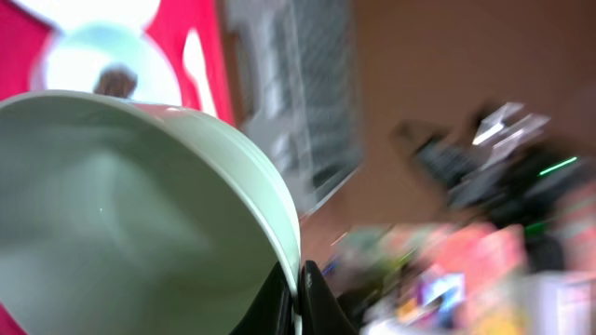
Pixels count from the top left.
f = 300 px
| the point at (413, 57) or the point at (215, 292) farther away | The point at (413, 57). |
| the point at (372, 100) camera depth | 94.5cm. |
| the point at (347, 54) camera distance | 89.5cm. |
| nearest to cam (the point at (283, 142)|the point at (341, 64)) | The point at (283, 142). |
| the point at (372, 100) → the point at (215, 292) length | 88.8cm. |
